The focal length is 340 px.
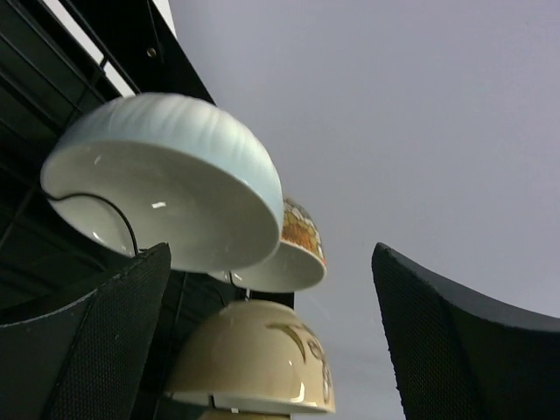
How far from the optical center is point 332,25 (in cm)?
39.3

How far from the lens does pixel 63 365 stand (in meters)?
0.08

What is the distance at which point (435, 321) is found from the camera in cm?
8.7

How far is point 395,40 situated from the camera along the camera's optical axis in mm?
381

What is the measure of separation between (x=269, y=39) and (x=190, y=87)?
23.8 cm

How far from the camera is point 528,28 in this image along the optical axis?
34.9cm

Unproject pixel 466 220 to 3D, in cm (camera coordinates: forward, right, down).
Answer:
(41.2, 22.0, 0.9)

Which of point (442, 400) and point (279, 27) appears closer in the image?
point (442, 400)

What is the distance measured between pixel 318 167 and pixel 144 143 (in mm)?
330

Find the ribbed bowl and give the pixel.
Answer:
[165,175]

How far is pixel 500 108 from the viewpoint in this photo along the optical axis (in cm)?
37.3

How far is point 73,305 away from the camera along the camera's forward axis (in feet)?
0.27

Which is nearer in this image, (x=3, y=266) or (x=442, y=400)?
(x=442, y=400)

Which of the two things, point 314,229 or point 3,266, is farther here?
point 314,229

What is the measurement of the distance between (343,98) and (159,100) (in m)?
0.31

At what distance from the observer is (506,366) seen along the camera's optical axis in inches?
2.49

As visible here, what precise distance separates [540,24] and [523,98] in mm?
71

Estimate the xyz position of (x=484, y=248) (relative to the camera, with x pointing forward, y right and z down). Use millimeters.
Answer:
(415, 244, 44)
